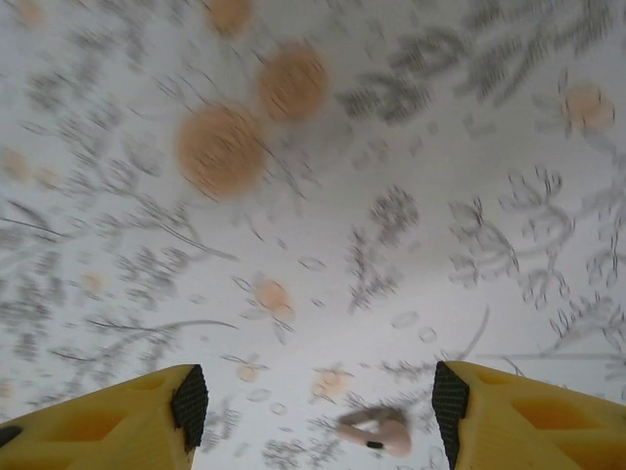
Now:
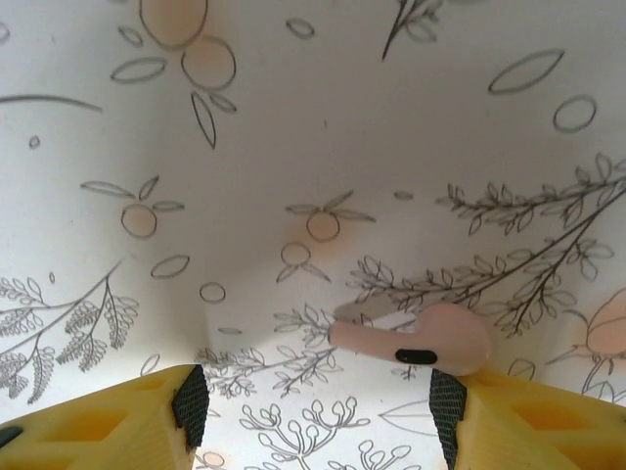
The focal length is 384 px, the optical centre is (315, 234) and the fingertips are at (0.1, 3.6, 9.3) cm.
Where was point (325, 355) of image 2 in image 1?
[334, 444]
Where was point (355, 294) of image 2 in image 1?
[347, 410]
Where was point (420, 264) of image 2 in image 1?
[375, 396]
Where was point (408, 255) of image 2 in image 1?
[369, 391]
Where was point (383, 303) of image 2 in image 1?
[361, 415]
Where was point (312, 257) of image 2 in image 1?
[326, 391]
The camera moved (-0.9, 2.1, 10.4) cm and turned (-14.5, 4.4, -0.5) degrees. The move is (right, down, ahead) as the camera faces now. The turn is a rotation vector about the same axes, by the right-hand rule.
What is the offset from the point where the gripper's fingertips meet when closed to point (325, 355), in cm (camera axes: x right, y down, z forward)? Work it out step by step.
Match in image 1: (334, 444)
Lens distortion: small, but there's too little parallax to triangulate reliably
Estimated depth ≈ 9.3 cm
Right of the camera = (x - centre x) * depth / focal length = (325 - 315) * 9.3 / 384 = 0.2 cm
Down from the camera = (y - centre y) * depth / focal length = (355 - 234) * 9.3 / 384 = 2.9 cm
From the fingertips = (right, down, depth) - fingertips = (0.2, 2.9, 9.3) - (0.1, 3.6, 9.3) = (0.1, -0.7, 0.0) cm
If I closed now, would that point be between the fingertips? yes
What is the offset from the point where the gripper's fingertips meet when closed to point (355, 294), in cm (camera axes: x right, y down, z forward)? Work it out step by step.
Match in image 1: (347, 410)
Lens distortion: small
With the camera's turn undone = (347, 410) rotated by (14.5, -4.4, 0.5) degrees = (315, 302)
Parallax in x = 315 - 355 = -40 px
Pixels from centre = 315 - 315 = 0 px
Depth = (focal length * move right - pixels from centre * move ahead) / parallax = (384 * (-0.9) - 0 * 10.4) / (-40) = (-345.6 - 0) / (-40) = -345.6 / (-40) = 8.6 cm
Right of the camera = (x - centre x) * depth / focal length = (355 - 315) * 8.6 / 384 = 0.9 cm
Down from the camera = (y - centre y) * depth / focal length = (294 - 234) * 8.6 / 384 = 1.3 cm
From the fingertips = (right, down, depth) - fingertips = (0.9, 1.3, 8.6) - (0.1, 3.6, 9.3) = (0.8, -2.3, -0.7) cm
If I closed now, would that point be between the fingertips? no
